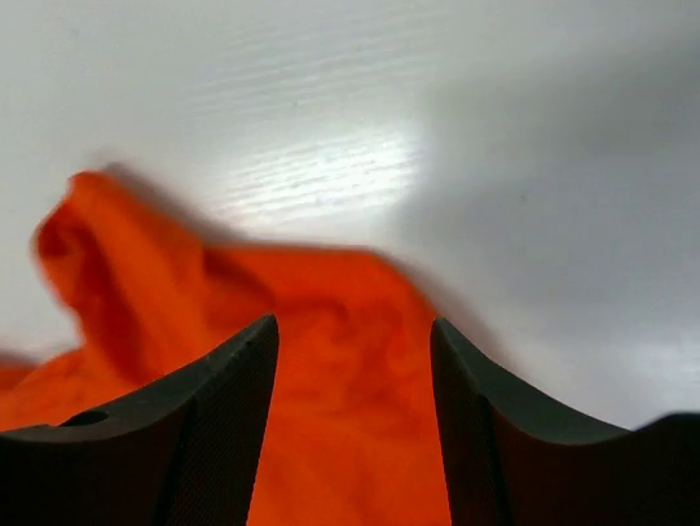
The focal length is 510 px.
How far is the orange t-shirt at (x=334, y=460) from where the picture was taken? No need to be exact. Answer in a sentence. Looking through the camera, the orange t-shirt at (x=334, y=460) is about 10 inches away.
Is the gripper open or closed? The gripper is open, with a gap between its two fingers.
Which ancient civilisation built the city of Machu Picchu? Machu Picchu was built by the Inca.
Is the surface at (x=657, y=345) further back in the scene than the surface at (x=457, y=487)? yes
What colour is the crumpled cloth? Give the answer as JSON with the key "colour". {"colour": "orange"}
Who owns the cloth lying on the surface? I can't tell from the photo who owns the cloth.
